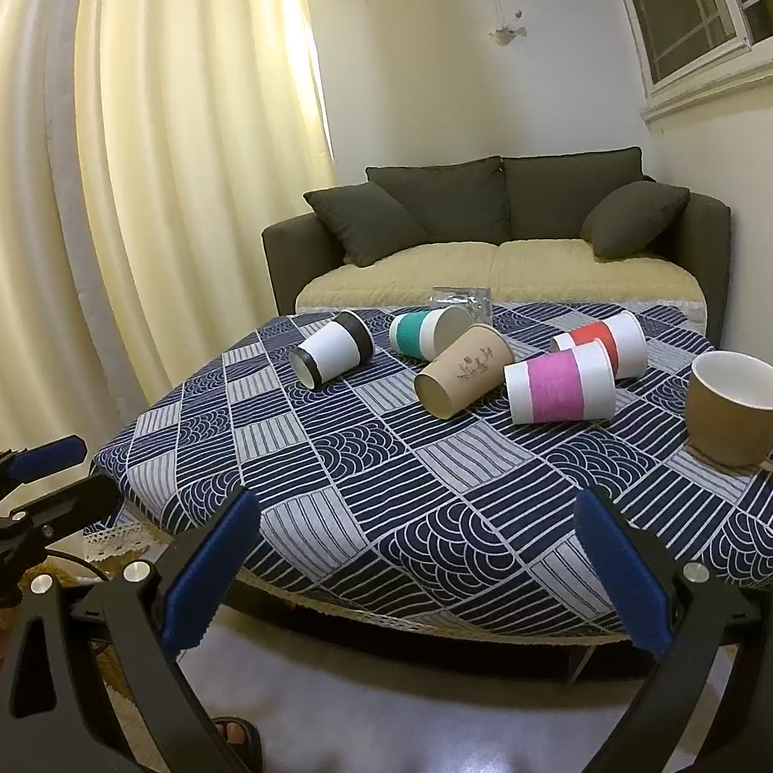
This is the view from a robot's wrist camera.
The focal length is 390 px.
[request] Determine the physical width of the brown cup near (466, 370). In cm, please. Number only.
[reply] 5.8
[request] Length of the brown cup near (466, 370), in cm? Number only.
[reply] 10.4
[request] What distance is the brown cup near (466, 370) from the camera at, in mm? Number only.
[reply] 364
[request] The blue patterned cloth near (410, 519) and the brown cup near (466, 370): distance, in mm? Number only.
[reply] 155
